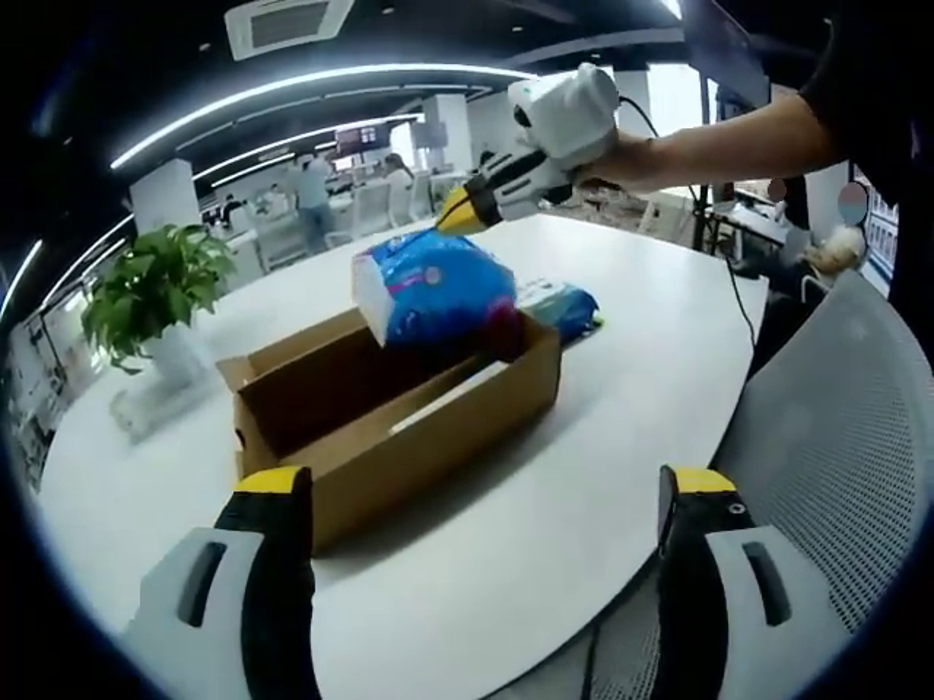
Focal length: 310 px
Considering only the image's vertical axis, to reach the blue soft pack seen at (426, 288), which way does the cardboard shoe box seen at (381, 422) need to move? up
Is the blue soft pack too wide to fit between gripper fingers that open to 40 mm? (Y/N) Y
